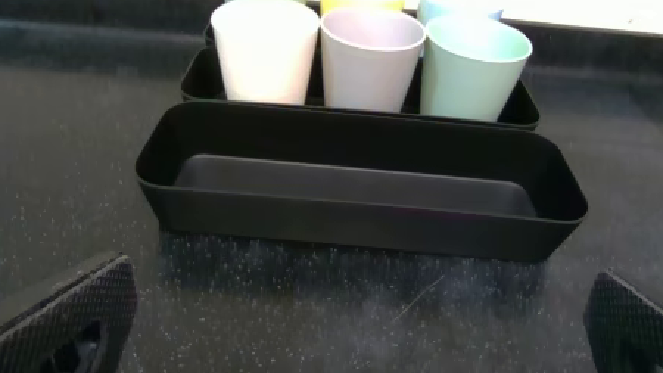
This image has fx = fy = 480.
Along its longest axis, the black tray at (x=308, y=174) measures 11.2 inches.
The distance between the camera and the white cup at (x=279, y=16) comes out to 15.2 inches.
